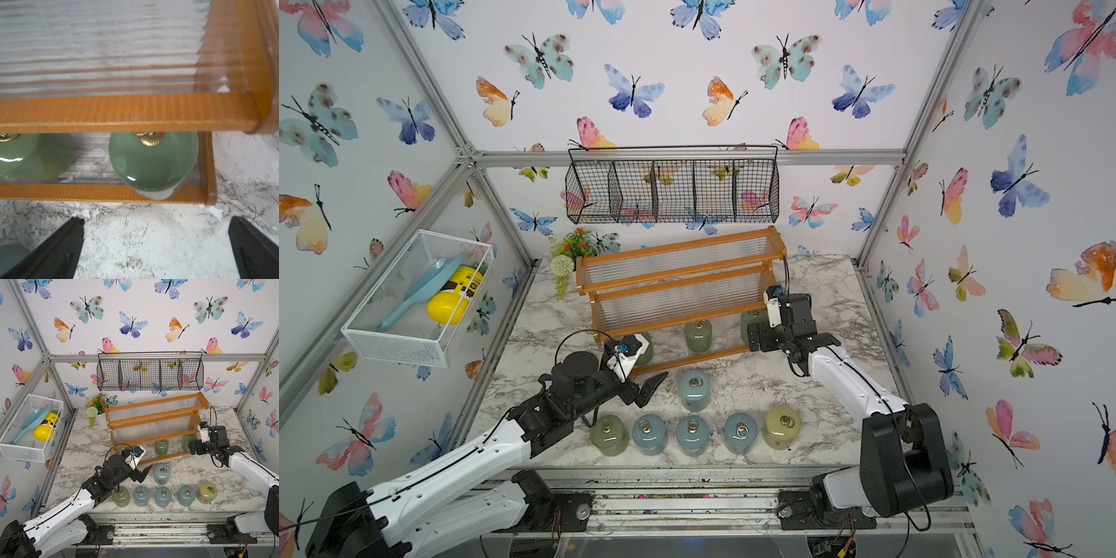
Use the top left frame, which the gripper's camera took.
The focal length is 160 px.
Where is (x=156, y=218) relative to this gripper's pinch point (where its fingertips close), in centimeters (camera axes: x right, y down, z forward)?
(1.5, 5.0, 11.6)

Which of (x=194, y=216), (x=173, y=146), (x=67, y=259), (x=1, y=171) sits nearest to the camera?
(x=67, y=259)

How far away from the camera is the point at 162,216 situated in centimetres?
21.1

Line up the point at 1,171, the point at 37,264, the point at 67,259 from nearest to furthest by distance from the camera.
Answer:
1. the point at 37,264
2. the point at 67,259
3. the point at 1,171

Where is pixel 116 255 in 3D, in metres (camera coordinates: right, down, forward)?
(-0.029, 0.140, 0.207)

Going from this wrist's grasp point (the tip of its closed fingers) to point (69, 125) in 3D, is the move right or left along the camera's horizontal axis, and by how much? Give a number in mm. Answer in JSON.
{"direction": "left", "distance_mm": 48}

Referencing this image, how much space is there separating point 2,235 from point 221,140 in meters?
0.343

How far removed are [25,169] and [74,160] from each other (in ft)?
0.263

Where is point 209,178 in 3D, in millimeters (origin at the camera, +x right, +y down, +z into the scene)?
(83, 43, 178)

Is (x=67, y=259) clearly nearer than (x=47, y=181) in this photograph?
Yes

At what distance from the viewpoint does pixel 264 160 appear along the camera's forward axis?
20.9 centimetres

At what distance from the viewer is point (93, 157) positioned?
25.1cm

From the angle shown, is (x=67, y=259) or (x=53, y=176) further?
(x=53, y=176)

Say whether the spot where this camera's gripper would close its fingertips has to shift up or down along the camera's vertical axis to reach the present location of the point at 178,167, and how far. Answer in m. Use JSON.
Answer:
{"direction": "up", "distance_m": 0.030}

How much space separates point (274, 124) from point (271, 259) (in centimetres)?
5.4

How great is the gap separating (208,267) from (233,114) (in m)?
0.195

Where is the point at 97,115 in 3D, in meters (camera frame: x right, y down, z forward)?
(-0.023, -0.013, 0.090)

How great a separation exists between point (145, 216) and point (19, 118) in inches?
7.04

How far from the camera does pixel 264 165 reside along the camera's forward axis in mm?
207

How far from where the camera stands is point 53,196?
219 millimetres

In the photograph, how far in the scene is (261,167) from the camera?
0.680ft

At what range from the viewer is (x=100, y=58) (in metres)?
0.309

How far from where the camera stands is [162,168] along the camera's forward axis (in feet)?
0.400

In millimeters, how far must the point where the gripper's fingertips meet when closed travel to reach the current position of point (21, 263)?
62

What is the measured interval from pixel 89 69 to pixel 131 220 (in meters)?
0.257

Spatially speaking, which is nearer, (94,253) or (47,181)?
(94,253)

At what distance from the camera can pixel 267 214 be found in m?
0.190
